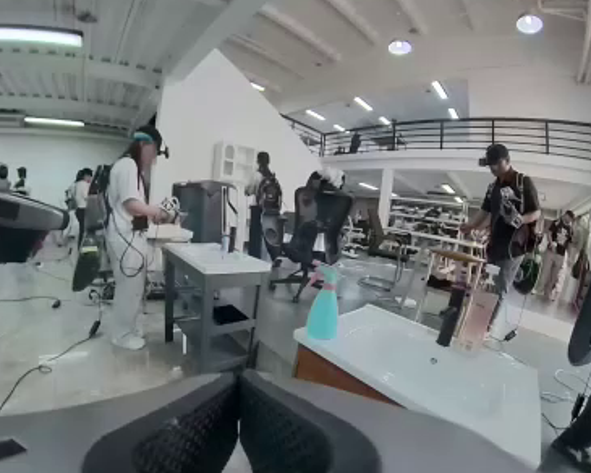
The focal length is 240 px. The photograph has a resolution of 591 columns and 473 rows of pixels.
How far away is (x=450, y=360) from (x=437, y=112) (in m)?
10.152

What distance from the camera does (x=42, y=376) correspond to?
2.869ft

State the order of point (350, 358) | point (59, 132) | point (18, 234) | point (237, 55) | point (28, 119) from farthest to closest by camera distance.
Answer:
point (237, 55) → point (59, 132) → point (28, 119) → point (350, 358) → point (18, 234)

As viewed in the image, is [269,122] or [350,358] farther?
[269,122]

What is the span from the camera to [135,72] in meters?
2.607

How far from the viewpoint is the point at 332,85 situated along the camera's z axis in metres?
7.689

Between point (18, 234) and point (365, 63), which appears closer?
point (18, 234)

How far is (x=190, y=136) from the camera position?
10.834ft

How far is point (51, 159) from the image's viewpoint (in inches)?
139.29

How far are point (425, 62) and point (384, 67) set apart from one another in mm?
1235

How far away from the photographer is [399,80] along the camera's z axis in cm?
663.6

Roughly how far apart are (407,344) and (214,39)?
2.753 metres

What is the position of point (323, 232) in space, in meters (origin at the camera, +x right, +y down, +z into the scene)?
(0.245, -0.036, 2.211)

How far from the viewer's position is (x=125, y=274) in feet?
4.644

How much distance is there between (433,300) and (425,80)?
6.306 m

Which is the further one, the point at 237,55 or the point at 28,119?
the point at 237,55

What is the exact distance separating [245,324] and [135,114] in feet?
16.752

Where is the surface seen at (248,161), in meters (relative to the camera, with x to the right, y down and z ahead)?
(-0.818, -1.381, 4.319)

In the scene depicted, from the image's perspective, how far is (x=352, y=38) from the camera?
20.677ft

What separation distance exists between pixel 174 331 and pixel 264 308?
2.721ft

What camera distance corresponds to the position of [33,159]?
3255 millimetres

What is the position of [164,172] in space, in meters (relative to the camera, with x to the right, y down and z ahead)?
(-1.721, -0.890, 2.923)

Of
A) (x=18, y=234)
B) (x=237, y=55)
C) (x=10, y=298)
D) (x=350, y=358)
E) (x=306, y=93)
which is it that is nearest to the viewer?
(x=18, y=234)
